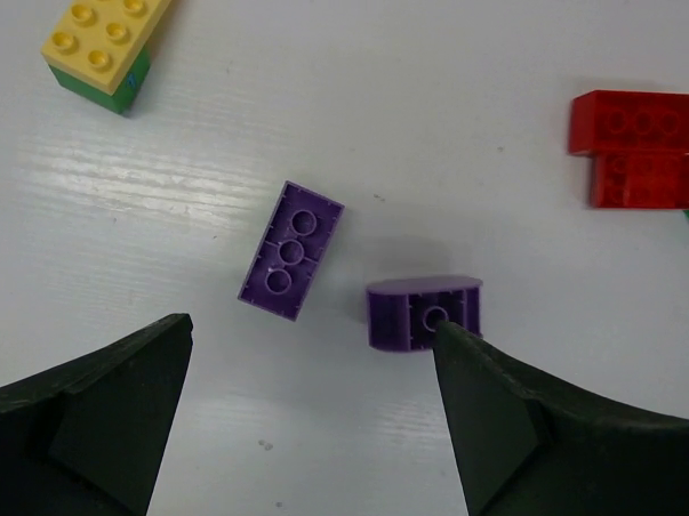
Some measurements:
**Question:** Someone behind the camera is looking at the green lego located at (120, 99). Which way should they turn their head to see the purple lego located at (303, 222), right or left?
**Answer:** right

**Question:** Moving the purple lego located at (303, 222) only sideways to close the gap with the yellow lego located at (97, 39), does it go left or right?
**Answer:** left

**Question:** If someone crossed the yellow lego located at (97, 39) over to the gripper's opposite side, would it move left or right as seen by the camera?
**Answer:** right

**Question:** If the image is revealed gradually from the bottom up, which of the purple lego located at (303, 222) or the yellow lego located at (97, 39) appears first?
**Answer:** the purple lego

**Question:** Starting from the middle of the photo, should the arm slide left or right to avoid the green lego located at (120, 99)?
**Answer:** right

